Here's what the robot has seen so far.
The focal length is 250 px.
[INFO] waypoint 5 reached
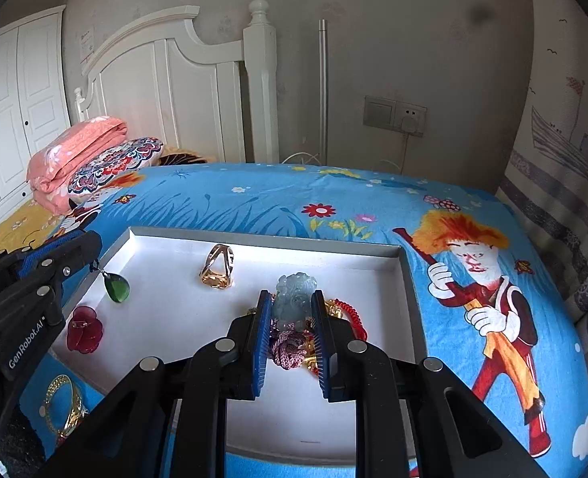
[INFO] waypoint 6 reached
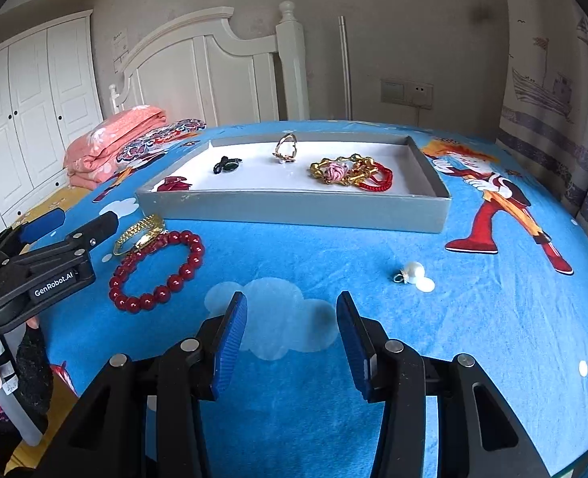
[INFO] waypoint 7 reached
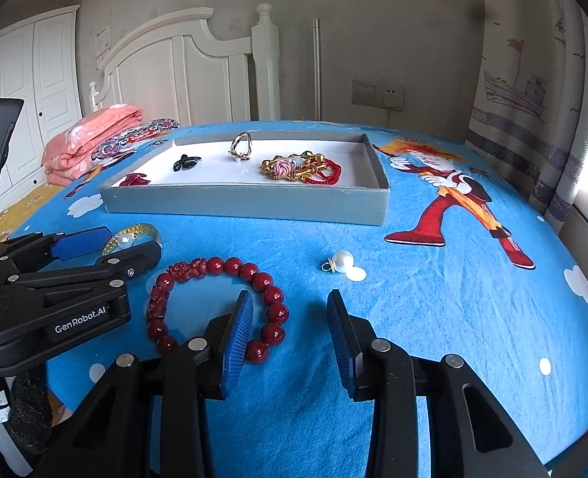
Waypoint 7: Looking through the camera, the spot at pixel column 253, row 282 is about 14.4cm away.
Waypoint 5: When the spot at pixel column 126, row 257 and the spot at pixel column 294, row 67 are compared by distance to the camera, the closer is the spot at pixel column 126, row 257.
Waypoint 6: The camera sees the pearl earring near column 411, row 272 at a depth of 13.7cm.
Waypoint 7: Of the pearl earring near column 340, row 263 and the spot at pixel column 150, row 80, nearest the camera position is the pearl earring near column 340, row 263.
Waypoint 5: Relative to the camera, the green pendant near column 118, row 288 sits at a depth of 16.1cm.
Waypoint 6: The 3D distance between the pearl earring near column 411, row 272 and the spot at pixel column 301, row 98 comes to 82.4cm.
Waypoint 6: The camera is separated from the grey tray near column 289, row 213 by 19.4cm.
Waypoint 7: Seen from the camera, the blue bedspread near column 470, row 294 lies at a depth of 12.9cm.
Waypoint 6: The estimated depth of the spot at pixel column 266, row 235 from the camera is 19.5cm.
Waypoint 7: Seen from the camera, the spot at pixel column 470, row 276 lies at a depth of 14.2cm.
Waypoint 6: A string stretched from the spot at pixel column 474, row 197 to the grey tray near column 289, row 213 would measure 20.5cm.
